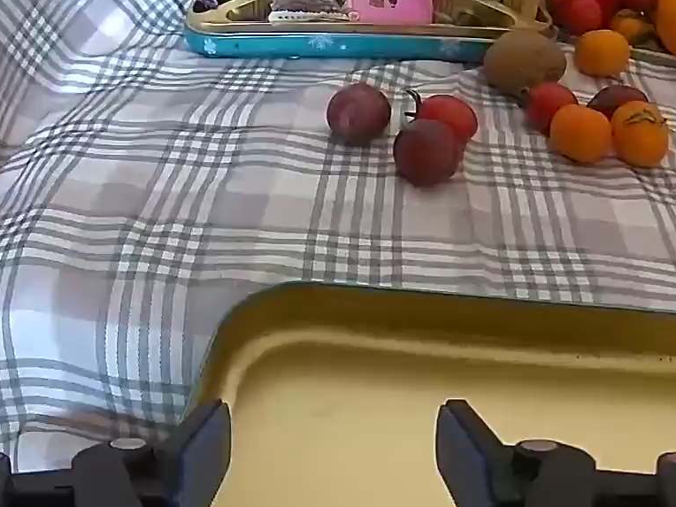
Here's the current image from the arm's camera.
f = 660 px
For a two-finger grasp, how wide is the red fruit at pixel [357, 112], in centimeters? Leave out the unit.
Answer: 4.0
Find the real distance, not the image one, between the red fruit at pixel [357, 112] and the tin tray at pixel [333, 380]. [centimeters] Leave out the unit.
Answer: 17.3
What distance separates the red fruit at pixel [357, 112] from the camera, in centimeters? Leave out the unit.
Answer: 38.9
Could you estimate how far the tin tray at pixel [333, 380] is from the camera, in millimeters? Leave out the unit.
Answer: 291
